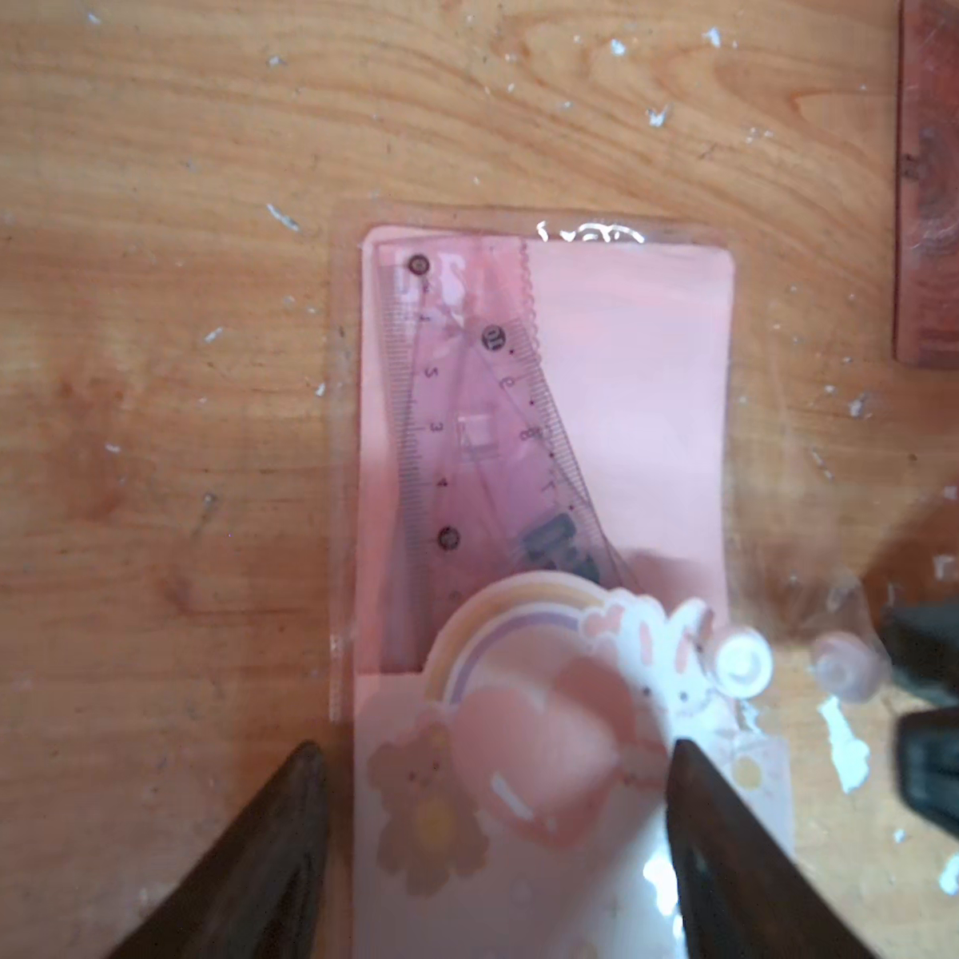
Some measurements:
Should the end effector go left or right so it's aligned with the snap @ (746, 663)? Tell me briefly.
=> Relative to my fingers, the snap @ (746, 663) is on my right.
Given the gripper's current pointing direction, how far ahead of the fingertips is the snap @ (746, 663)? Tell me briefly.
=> Looking down the gripper's axis, the fingertips are behind the snap @ (746, 663) by 13 mm.
